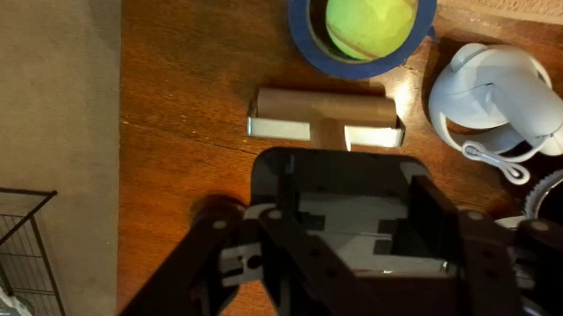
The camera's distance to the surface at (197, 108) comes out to 33.3 cm.
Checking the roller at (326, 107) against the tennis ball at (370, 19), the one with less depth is the tennis ball.
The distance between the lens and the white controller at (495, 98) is 24.1 cm.
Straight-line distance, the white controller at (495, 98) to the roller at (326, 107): 11.9 cm.
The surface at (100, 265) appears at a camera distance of 151.2 cm.
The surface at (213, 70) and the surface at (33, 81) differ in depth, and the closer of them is the surface at (213, 70).
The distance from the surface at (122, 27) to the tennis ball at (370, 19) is 20.4 cm.
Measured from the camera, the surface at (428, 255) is 15.0 cm away.
